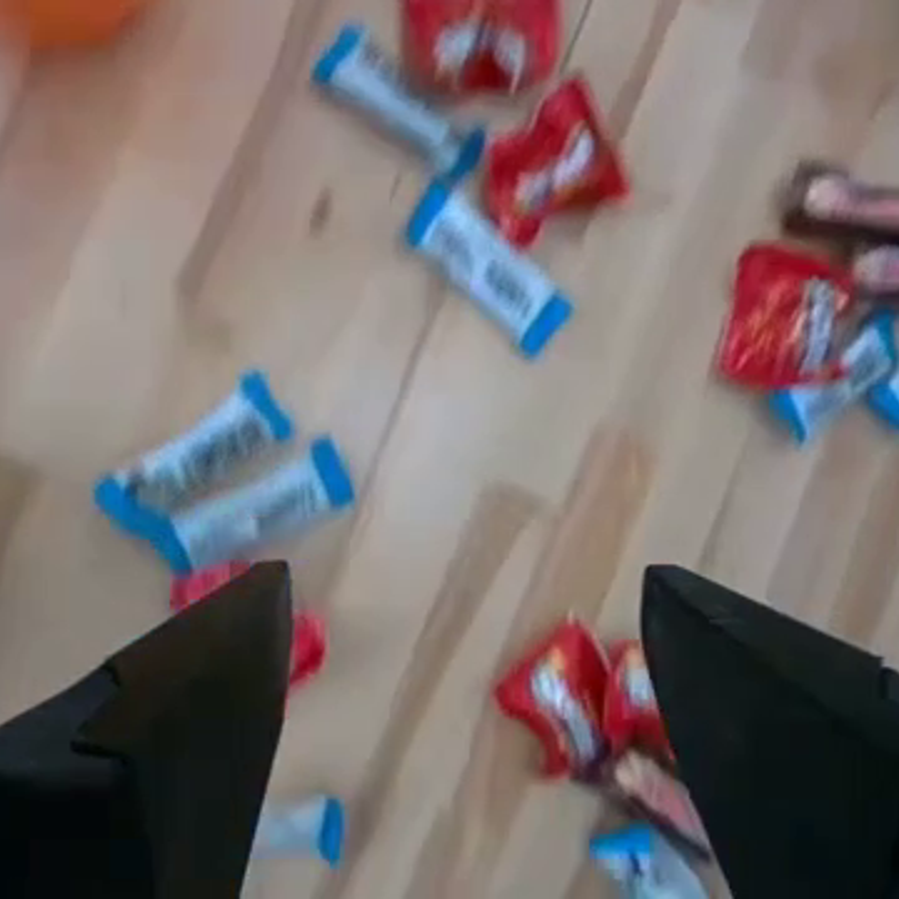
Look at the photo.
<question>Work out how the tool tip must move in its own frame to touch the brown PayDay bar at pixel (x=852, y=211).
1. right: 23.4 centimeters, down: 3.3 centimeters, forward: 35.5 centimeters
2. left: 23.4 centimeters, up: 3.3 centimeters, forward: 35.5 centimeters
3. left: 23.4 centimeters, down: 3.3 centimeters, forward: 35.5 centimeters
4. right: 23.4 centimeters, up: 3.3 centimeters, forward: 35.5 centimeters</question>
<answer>4</answer>
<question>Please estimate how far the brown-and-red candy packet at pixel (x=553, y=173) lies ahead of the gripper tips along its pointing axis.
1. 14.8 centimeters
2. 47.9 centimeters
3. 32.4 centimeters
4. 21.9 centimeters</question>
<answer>3</answer>
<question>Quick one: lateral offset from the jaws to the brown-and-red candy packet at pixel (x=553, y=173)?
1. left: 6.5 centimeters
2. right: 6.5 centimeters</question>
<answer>2</answer>
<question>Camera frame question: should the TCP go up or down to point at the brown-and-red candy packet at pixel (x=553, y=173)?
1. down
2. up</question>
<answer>2</answer>
